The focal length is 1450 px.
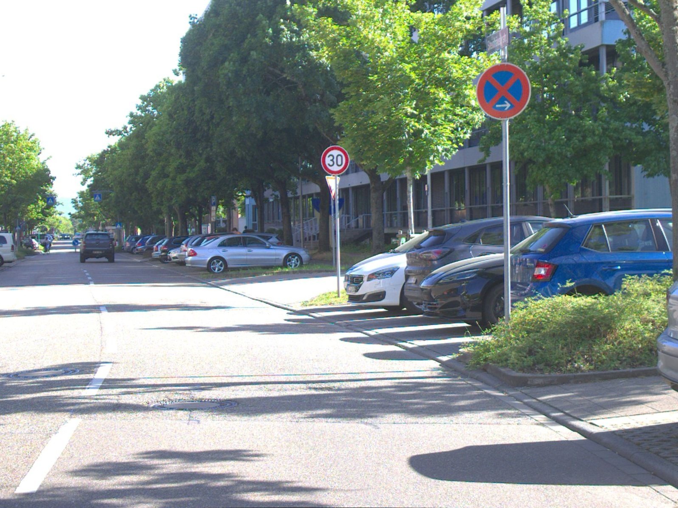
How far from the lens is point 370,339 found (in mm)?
20293

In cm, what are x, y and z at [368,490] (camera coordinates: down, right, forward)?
(137, 17, 847)

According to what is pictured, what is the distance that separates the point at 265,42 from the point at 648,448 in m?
40.1

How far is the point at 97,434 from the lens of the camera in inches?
420

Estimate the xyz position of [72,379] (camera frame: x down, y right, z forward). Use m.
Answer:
(1.24, -2.64, 14.30)

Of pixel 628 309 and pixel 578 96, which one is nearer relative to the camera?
pixel 628 309

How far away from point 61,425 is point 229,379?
354 cm

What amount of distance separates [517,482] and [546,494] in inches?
11.9

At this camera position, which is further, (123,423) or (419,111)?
(419,111)

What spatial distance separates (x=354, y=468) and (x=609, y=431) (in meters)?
2.40

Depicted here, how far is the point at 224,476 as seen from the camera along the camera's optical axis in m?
8.84

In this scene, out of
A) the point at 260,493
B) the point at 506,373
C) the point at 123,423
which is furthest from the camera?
the point at 506,373

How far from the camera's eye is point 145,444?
398 inches

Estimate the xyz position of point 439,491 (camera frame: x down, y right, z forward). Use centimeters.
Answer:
(138, 59, 849)

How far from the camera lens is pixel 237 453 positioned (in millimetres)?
9800

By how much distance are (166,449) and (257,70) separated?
130ft

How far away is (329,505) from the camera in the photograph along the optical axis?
8.05m

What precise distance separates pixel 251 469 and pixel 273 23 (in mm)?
40349

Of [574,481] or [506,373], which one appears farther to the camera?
[506,373]

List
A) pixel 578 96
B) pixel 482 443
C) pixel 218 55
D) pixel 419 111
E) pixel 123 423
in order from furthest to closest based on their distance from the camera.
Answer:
pixel 218 55 → pixel 578 96 → pixel 419 111 → pixel 123 423 → pixel 482 443

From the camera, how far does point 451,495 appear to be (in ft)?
27.4

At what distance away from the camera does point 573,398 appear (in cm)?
1262

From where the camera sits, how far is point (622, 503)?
26.8ft
